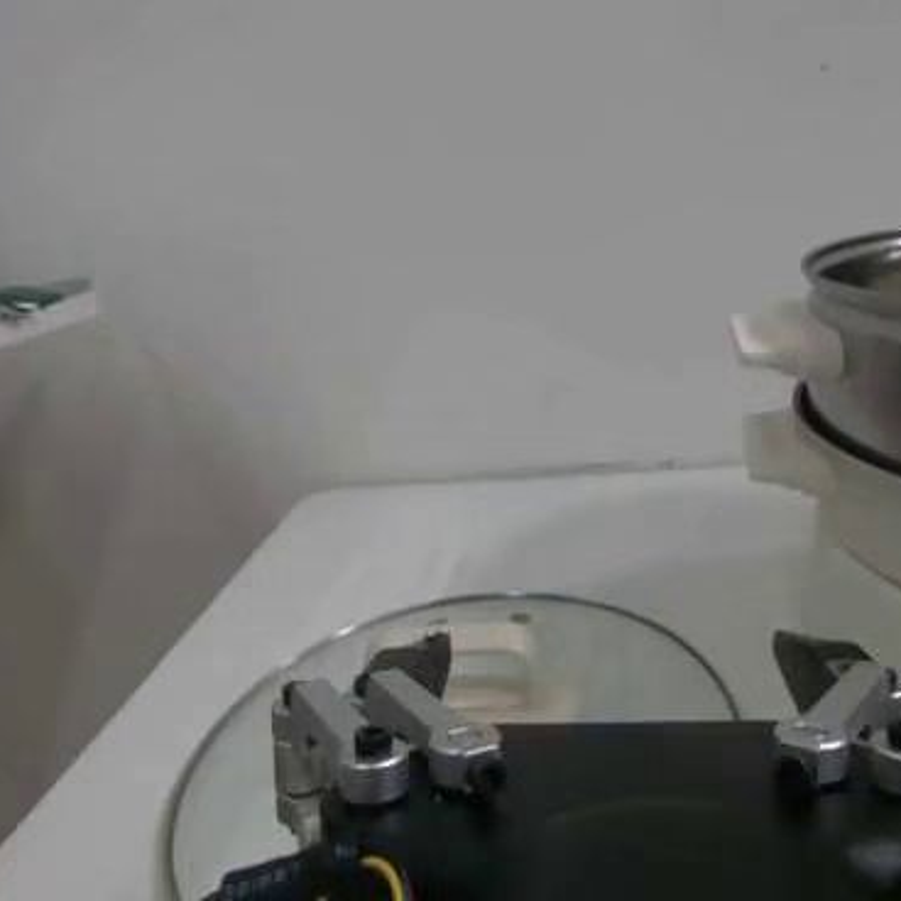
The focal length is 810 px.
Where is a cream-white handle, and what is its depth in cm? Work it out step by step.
Position in the image: (787, 341)
Opposite edges: (733, 340), (841, 340)
Span in pixels = 841 - 733 = 108 px
Physical span ≈ 4.9 cm
Distance from the camera = focal length × physical span / span in pixels = 810 × 4.9 / 108 = 36.8 cm
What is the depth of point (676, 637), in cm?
48.2
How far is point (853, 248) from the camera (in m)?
0.462
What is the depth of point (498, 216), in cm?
68.1
